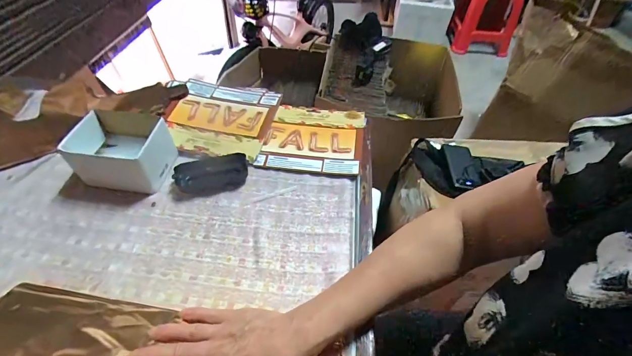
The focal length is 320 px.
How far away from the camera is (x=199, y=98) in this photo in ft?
1.981

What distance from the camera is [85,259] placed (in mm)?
422

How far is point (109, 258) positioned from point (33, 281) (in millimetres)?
83

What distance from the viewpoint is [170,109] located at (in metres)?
0.588

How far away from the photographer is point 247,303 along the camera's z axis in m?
0.390

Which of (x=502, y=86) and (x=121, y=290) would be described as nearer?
(x=121, y=290)

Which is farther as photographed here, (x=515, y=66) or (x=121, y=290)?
(x=515, y=66)

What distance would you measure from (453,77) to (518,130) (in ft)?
1.217

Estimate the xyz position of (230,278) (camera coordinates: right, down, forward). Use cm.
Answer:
(-10.9, 12.8, 41.1)

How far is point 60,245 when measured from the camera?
1.415 feet

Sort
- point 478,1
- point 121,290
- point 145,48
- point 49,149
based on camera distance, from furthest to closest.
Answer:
point 478,1 > point 145,48 > point 49,149 > point 121,290

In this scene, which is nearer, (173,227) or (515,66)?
(173,227)

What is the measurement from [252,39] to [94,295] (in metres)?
1.259

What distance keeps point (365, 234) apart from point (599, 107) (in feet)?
4.954

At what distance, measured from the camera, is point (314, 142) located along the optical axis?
562mm

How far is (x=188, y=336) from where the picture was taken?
13.94 inches

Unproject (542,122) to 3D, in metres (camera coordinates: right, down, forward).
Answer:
(0.981, -0.241, 1.399)

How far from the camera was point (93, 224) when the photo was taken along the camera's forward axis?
1.492 feet

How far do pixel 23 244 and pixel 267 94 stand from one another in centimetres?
43.2

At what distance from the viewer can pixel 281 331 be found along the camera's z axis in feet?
1.055

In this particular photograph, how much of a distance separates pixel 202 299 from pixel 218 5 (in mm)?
1774

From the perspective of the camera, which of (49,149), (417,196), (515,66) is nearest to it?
(49,149)

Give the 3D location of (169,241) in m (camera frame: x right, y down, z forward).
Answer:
(-0.200, 0.087, 0.442)
